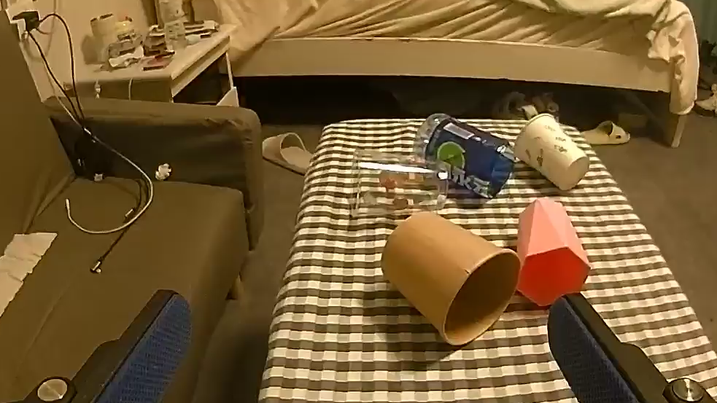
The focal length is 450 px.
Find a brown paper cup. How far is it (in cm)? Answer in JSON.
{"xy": [456, 277], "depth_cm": 30.8}
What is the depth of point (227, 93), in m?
1.50
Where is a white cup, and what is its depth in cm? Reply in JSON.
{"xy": [545, 146], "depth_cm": 51.6}
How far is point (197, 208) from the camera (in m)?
0.84
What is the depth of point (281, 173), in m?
1.50
